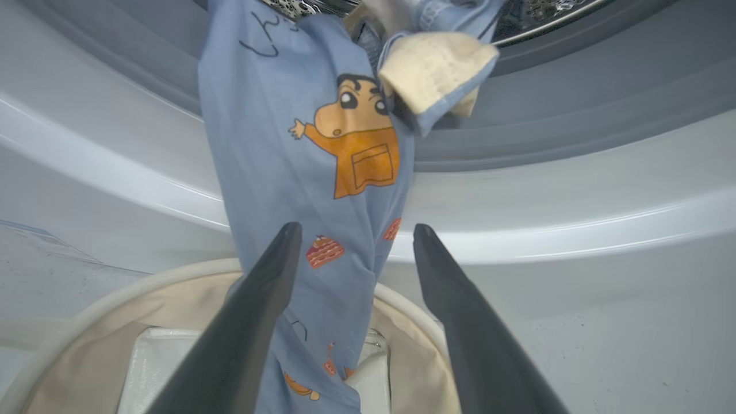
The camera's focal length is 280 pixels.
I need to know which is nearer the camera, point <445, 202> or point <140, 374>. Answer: point <445, 202>
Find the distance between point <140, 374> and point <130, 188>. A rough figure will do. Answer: 170 mm
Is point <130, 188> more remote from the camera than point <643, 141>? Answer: yes
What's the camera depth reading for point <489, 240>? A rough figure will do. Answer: 189 mm
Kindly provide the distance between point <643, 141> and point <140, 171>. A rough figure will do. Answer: 263 mm
